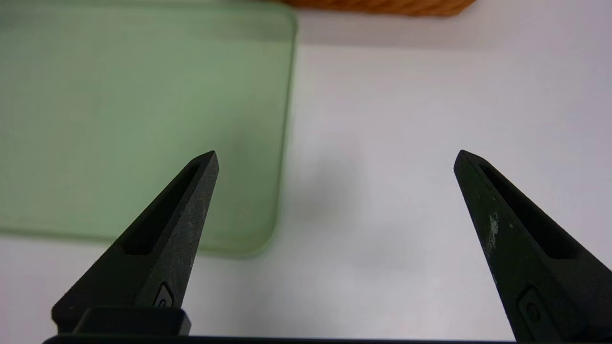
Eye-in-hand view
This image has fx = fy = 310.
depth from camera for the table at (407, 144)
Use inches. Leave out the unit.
11.9
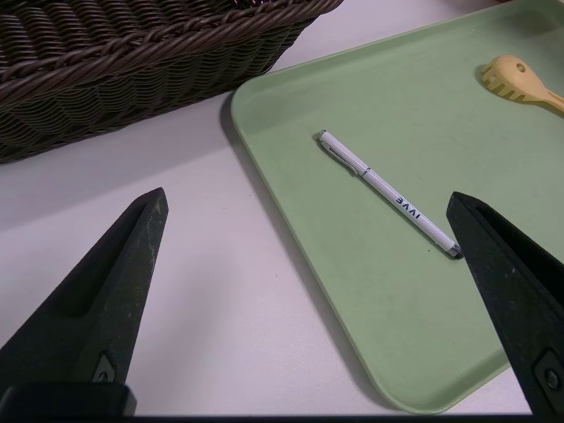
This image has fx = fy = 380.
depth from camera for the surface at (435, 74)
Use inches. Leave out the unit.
13.8
